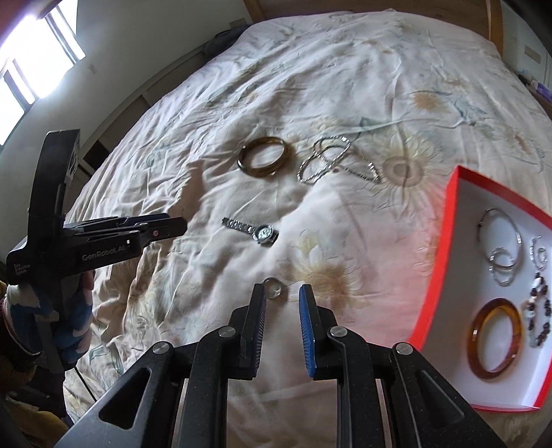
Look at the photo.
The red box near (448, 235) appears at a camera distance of 5.2in.
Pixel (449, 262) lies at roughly 5.9in from the camera.
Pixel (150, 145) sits 18.9in from the camera.
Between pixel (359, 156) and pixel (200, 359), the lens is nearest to pixel (200, 359).
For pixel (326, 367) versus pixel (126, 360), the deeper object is pixel (126, 360).
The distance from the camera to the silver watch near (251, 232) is 9.7in.
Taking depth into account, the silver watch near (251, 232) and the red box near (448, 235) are 7.9in apart.
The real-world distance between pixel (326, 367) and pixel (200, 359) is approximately 1.7in.
